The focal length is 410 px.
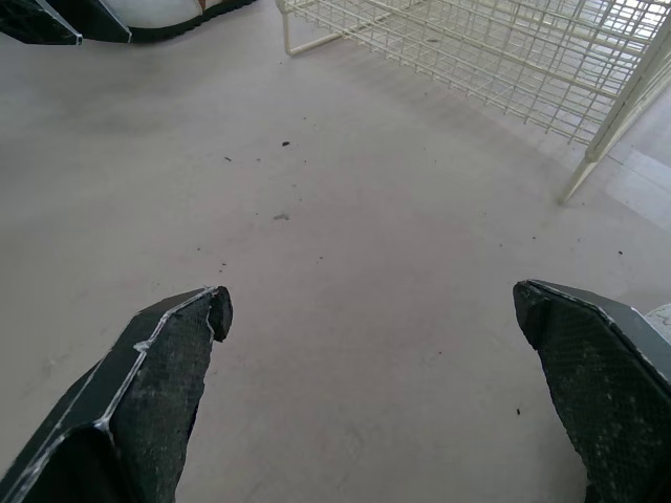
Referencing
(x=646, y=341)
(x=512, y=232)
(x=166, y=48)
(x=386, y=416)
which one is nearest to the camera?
(x=646, y=341)

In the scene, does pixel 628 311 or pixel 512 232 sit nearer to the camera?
pixel 628 311

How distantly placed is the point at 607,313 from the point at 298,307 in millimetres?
134

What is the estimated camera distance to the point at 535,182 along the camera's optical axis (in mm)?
249

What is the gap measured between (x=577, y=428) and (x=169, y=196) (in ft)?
0.729

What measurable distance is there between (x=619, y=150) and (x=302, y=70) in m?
0.238

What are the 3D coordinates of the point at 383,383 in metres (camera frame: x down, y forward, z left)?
(0.053, 0.166, -0.019)

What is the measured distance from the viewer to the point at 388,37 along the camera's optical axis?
14.38 inches

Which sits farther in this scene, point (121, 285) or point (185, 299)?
point (121, 285)

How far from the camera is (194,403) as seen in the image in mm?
83

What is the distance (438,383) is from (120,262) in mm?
161

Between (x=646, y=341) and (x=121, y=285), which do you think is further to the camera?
(x=121, y=285)

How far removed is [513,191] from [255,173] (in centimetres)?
15.6

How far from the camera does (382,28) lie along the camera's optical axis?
0.373 meters

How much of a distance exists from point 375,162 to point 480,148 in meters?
0.073

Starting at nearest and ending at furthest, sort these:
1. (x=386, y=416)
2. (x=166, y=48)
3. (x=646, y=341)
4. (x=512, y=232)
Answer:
(x=646, y=341), (x=386, y=416), (x=512, y=232), (x=166, y=48)

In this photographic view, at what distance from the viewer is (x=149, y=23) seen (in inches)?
13.73

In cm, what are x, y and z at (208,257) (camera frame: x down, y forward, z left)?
(0.3, 20.8, 6.4)

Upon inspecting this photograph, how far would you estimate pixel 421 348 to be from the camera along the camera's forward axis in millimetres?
176

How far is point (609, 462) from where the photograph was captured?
0.226ft

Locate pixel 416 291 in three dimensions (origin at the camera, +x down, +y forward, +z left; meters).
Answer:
(0.019, 0.196, -0.039)

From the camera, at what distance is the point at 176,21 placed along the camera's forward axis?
0.349m

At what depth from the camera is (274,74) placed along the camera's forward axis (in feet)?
1.076
